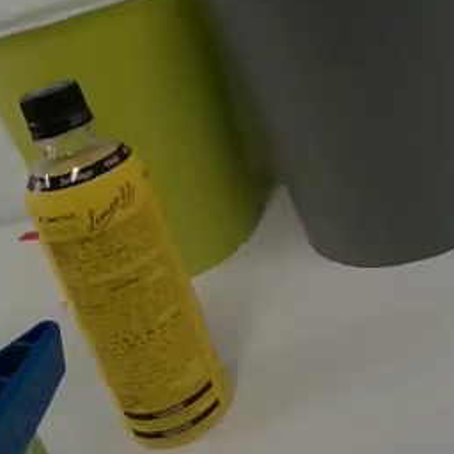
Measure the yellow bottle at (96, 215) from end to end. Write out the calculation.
Physical span ~ 20.5 cm
Endpoints: (40, 90), (196, 434)
Span in pixels = sqrt((196 - 40)**2 + (434 - 90)**2) = 378 px
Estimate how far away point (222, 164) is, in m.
0.57
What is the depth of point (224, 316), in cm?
49.6
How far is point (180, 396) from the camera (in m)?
0.38
